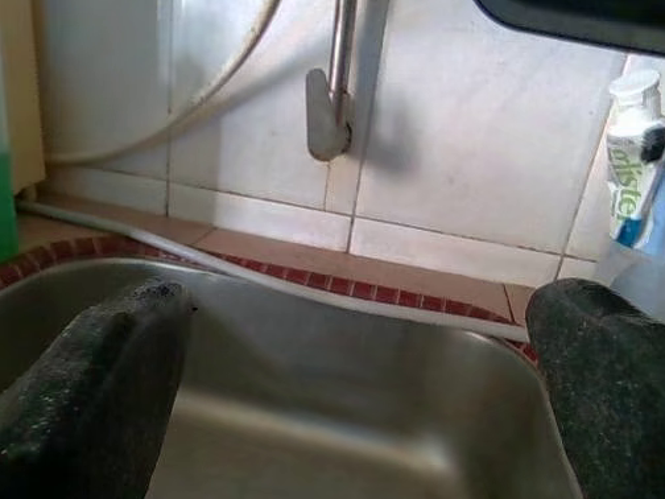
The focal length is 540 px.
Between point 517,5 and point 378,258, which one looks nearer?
point 517,5

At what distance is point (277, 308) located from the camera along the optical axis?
441mm

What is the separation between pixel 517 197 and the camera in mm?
473

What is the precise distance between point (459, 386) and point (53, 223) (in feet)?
1.251

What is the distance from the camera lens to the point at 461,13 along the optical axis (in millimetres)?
437

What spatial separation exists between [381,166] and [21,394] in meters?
0.441

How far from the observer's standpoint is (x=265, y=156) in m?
0.500

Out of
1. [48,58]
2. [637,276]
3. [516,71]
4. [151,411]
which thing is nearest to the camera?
[151,411]

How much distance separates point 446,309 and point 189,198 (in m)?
0.273

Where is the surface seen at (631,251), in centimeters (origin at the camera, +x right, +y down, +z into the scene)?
(20.6, 0.2, 37.0)

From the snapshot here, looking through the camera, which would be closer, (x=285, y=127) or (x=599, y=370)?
(x=599, y=370)

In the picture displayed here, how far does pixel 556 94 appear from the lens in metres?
0.443

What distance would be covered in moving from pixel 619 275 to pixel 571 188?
11.4cm

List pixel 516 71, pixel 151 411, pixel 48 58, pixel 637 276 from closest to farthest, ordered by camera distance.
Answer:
pixel 151 411, pixel 637 276, pixel 516 71, pixel 48 58

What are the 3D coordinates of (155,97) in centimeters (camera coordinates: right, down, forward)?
(-16.9, -14.4, 50.0)

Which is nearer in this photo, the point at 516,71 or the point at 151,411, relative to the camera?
the point at 151,411

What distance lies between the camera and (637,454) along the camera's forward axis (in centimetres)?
6.9

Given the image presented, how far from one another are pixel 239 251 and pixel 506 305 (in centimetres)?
23.7

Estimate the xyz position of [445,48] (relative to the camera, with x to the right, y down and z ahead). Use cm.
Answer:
(9.3, -16.6, 44.6)

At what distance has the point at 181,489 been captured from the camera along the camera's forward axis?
0.407 meters

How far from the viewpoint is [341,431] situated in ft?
1.525

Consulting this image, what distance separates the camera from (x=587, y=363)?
8.2cm

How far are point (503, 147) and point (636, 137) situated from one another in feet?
0.425
